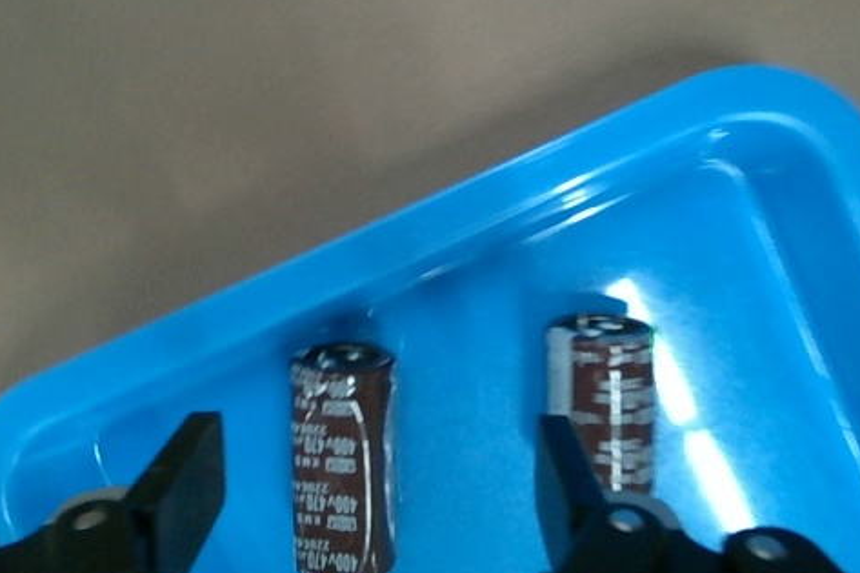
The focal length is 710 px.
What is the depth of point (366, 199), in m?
0.211
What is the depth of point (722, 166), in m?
0.201
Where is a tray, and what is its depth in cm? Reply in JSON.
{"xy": [730, 210], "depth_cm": 20.3}
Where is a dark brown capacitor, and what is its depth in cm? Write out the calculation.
Pixel: (340, 382)
Edges: (293, 466), (390, 466)
Apparent span = 390 − 293 = 97 px
Physical span ≈ 2.6 cm
Distance from the camera = focal length × physical span / apparent span = 710 × 2.6 / 97 = 19.0 cm
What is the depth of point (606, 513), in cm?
11.4
